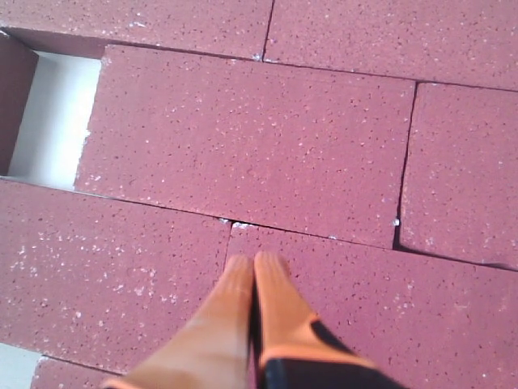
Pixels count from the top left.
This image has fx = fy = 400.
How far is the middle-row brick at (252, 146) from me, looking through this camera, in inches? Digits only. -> 11.5
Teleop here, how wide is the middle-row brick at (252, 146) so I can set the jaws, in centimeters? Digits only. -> 11.6
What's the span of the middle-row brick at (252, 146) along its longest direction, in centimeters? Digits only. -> 23.5
